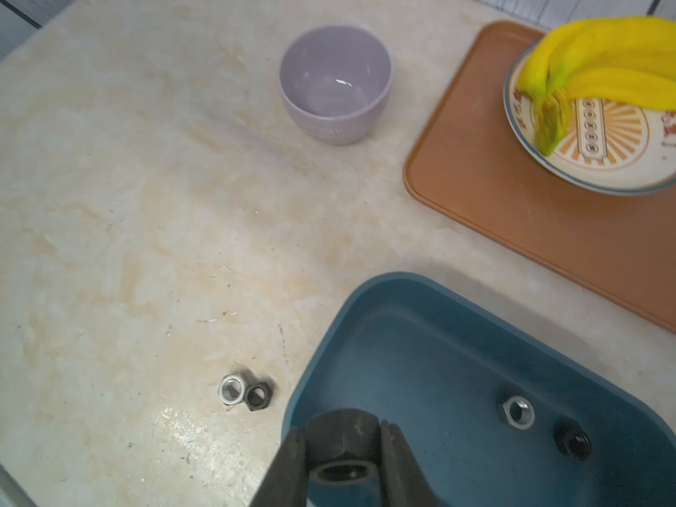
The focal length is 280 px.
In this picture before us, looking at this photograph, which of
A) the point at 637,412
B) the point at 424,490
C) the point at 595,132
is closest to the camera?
the point at 424,490

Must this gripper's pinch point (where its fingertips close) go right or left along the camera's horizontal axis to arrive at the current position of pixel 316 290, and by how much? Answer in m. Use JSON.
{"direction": "left", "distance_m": 0.023}

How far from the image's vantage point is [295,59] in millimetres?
303

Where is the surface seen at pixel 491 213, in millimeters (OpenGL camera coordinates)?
(158, 37, -289)

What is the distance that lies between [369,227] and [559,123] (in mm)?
184

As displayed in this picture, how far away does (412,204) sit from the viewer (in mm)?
301

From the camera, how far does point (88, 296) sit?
288mm

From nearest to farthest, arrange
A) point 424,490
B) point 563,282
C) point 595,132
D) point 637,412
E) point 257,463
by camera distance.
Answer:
1. point 424,490
2. point 637,412
3. point 257,463
4. point 563,282
5. point 595,132

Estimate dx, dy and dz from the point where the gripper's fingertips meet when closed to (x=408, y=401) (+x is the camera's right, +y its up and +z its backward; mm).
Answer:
(59, -65, -148)

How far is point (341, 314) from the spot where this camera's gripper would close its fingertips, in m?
0.111

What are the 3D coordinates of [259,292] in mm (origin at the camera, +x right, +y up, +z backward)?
(-77, -37, -280)

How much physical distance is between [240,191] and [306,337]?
0.166m

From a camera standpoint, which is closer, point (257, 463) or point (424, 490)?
point (424, 490)

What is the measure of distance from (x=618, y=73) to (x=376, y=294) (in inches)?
12.46

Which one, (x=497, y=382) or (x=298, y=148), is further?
(x=298, y=148)

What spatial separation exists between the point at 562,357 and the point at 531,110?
23.7 cm

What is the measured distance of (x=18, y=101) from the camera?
376 millimetres

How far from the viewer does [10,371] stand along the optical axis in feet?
0.879

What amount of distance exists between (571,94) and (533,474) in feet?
1.112

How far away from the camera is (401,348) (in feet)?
0.836

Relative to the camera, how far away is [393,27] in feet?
1.271

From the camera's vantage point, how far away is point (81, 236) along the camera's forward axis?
31.0 centimetres

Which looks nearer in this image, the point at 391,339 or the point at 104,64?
the point at 391,339

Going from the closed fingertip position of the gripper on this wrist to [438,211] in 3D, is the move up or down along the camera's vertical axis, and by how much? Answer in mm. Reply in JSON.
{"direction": "up", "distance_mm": 95}

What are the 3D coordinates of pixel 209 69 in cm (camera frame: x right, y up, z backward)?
(-16.3, 21.7, -37.9)

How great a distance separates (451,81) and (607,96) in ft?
0.517

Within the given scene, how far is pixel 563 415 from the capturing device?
0.228 metres
